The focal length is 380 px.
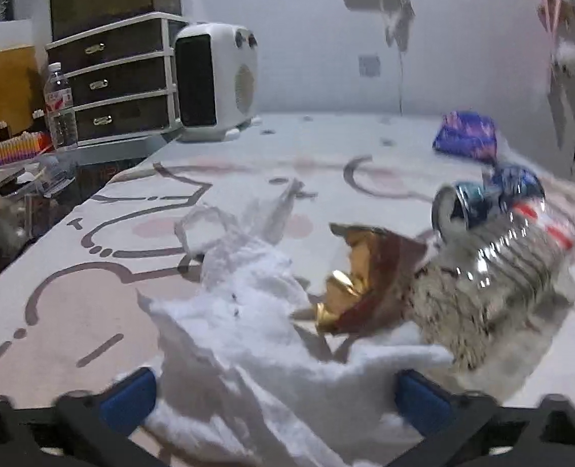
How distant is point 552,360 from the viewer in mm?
186

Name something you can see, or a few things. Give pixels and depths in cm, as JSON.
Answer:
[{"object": "plastic bottle", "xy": [496, 279], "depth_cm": 17.5}]

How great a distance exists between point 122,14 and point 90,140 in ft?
1.069

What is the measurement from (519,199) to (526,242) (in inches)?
2.48

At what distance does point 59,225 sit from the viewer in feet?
1.306

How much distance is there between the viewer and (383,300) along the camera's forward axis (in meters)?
0.159

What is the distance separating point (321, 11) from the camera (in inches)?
34.16

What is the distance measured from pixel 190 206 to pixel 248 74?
47.8 centimetres

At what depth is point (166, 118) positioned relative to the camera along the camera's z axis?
2.661 feet

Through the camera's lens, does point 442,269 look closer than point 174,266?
Yes

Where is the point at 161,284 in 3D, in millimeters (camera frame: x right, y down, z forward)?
(-96, 38, 275)

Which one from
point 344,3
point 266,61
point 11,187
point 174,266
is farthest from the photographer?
point 266,61

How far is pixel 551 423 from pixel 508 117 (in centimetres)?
108.9

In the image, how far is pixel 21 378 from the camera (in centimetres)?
18.4

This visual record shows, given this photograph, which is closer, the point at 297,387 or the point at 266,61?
the point at 297,387

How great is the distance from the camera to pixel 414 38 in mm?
867

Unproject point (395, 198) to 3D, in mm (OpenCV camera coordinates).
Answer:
(121, -42, 411)

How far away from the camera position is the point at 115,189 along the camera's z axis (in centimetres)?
48.4
